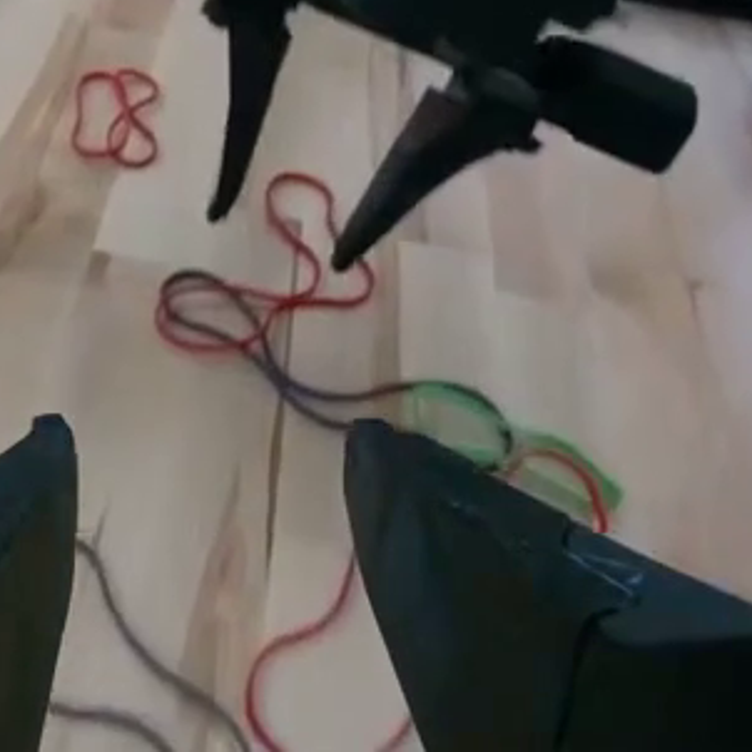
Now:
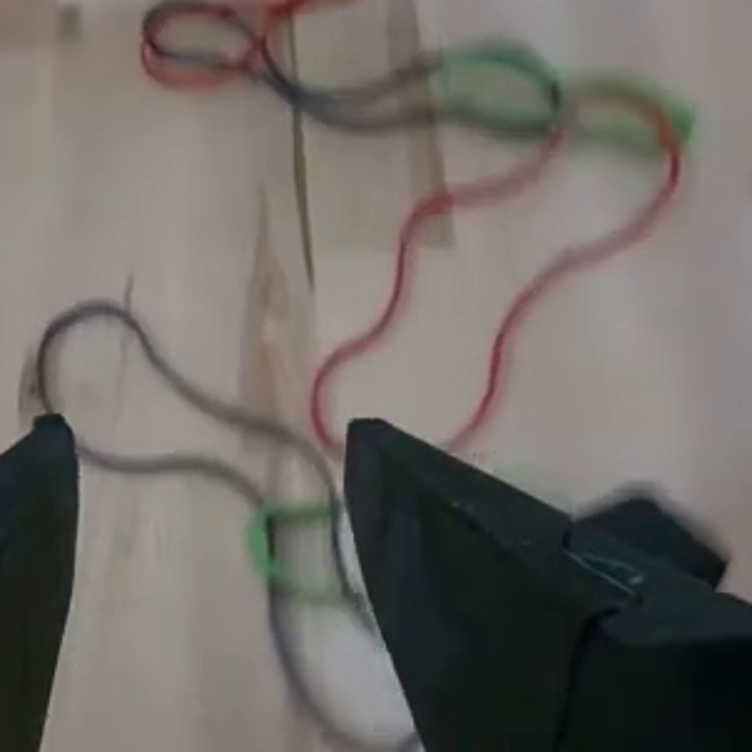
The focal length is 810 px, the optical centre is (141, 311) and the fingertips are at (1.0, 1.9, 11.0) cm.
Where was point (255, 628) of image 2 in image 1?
out of view
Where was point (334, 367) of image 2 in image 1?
[274, 653]
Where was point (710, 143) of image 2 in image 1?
[633, 518]
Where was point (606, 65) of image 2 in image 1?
[551, 429]
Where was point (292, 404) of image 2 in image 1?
[229, 682]
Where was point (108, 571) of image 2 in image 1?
out of view
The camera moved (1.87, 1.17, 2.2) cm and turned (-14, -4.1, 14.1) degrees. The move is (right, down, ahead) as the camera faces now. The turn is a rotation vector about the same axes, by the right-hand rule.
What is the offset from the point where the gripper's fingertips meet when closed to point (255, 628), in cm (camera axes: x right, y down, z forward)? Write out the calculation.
Match in image 1: out of view, so can't triangulate
Depth by eye ≈ 20.2 cm
Right of the camera = (x - centre x) × depth / focal length = (255 - 141) × 20.2 / 810 = 2.8 cm
Down from the camera = (y - centre y) × depth / focal length = (628 - 311) × 20.2 / 810 = 7.9 cm
From the fingertips = (right, down, depth) - fingertips = (2.8, 7.9, 20.2) - (1.0, 1.9, 11.0) = (1.8, 6.0, 9.2) cm
If I closed now, would that point be between the fingertips? no
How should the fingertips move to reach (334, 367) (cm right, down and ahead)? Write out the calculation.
Match in image 1: (274, 653)
Lens distortion: small
With the camera's turn undone = (274, 653) rotated by (14, 4.1, -14.1) degrees = (376, 397)
Disparity in x = 376 - 334 = 42 px
Pixels from centre = 376 - 141 = 235 px
Depth = (focal length × move right - pixels from centre × move ahead) / disparity = (810 × 1.87 - 235 × 2.2) / 42 = (1514.7 - 517) / 42 = 997.7 / 42 = 23.8 cm
Right of the camera = (x - centre x) × depth / focal length = (334 - 141) × 23.8 / 810 = 5.7 cm
Down from the camera = (y - centre y) × depth / focal length = (367 - 311) × 23.8 / 810 = 1.6 cm
From the fingertips = (right, down, depth) - fingertips = (5.7, 1.6, 23.8) - (1.0, 1.9, 11.0) = (4.7, -0.3, 12.8) cm
If I closed now, would that point be between the fingertips? no
